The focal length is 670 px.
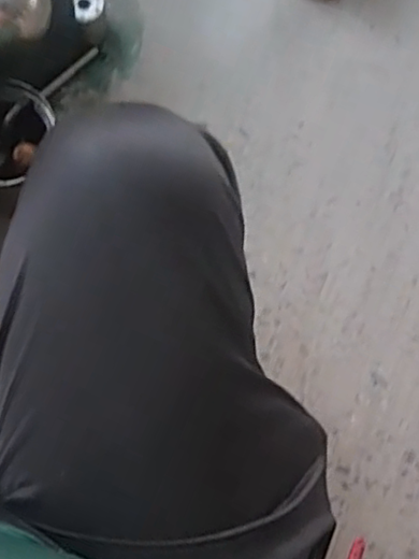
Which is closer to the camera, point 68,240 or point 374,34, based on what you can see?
point 68,240

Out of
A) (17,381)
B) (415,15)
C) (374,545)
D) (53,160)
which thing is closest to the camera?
(53,160)

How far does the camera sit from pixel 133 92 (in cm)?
89.2

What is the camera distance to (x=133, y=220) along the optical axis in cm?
39.2

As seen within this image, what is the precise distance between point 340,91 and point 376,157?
10.8cm

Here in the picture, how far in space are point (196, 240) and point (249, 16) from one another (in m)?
0.648

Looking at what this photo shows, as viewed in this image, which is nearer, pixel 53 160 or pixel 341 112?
pixel 53 160

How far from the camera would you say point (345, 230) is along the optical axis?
0.896 metres

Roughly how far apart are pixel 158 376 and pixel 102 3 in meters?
0.612

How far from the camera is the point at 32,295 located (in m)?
0.411

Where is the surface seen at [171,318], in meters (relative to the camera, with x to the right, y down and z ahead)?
(-0.023, 0.023, 0.399)

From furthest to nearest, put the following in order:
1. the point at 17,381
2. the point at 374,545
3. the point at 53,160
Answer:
the point at 374,545
the point at 17,381
the point at 53,160

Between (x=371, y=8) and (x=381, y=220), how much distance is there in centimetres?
31.3

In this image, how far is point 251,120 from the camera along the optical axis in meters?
0.917

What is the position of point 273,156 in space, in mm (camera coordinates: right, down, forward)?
(87, -169, 908)

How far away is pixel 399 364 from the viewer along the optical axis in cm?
88.1

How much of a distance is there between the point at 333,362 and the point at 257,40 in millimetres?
461

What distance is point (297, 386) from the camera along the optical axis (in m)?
0.866

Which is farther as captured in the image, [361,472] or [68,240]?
[361,472]

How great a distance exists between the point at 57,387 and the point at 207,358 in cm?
9.8

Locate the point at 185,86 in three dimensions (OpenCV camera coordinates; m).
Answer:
(-0.033, -0.268, 0.910)

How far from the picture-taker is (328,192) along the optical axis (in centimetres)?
90.3

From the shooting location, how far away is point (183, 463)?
1.329 ft
